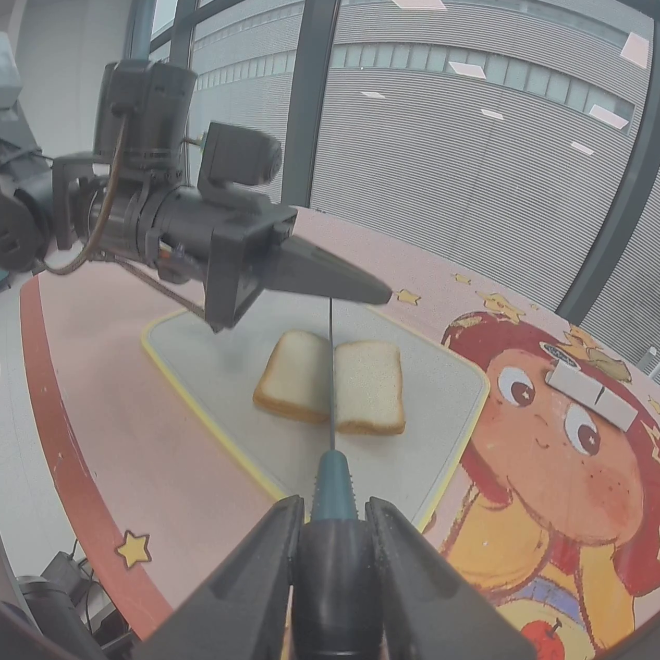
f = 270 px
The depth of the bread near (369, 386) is 18cm.
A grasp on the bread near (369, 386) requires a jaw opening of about 5cm.
